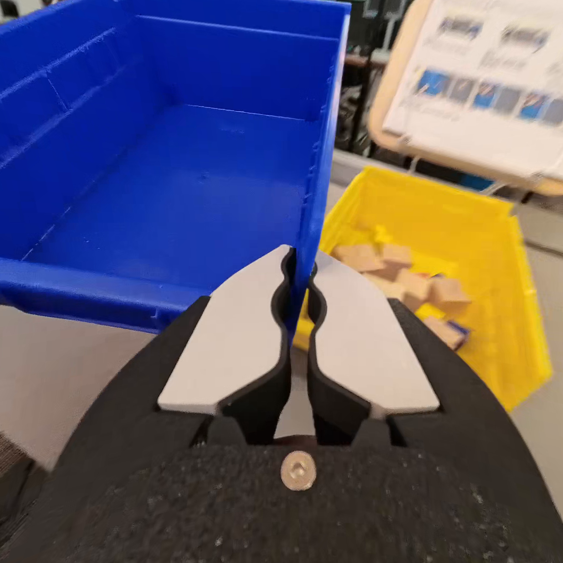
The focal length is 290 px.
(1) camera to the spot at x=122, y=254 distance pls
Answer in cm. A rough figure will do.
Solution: 22
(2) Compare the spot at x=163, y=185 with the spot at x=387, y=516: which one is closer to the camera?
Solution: spot at x=387, y=516
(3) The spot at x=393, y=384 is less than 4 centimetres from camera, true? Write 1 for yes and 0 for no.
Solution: 0
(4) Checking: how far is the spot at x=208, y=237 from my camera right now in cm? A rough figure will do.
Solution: 23
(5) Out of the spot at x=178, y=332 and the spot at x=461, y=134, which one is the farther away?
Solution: spot at x=461, y=134
